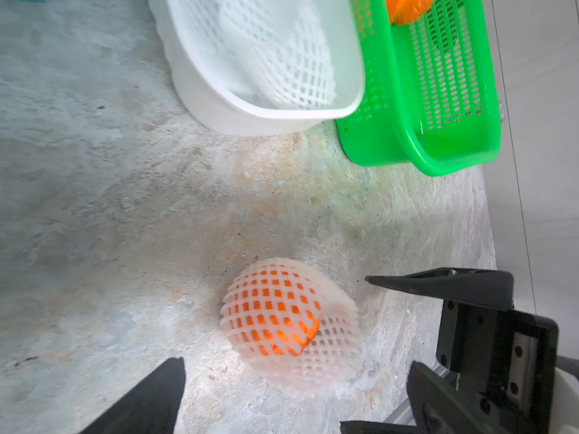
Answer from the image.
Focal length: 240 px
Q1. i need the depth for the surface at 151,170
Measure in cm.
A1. ~17 cm.

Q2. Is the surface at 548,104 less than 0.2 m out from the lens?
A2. No.

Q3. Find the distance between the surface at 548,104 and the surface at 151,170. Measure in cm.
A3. ~76 cm.

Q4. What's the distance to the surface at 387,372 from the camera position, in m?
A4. ~0.29 m.

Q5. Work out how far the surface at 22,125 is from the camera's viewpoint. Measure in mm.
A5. ~141 mm.

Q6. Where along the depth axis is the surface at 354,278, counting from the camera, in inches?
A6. ~11 in.

